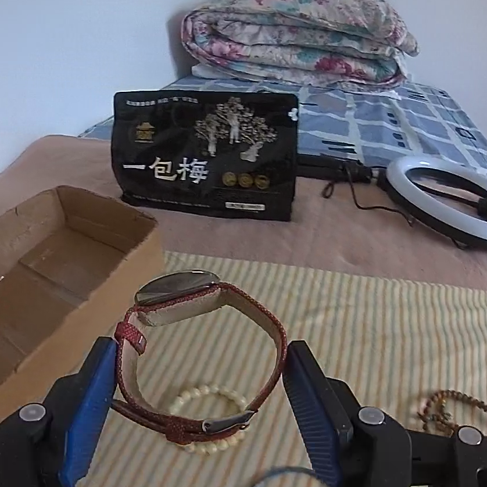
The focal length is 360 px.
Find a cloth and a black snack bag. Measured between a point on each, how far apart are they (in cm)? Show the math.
Cloth: at (305, 37), depth ≈ 92.1 cm
Black snack bag: at (201, 152), depth ≈ 42.8 cm
Gap across the image ≈ 62.6 cm
Depth gap = 92.1 − 42.8 = 49.3 cm
Total distance = √(gap across the image² + depth gap²) = √(62.6² + 49.3²) = 79.7 cm
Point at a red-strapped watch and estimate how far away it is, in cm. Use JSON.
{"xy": [176, 297], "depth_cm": 12.6}
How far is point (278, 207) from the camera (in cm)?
42.3
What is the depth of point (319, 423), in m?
0.080
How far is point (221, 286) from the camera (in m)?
0.127
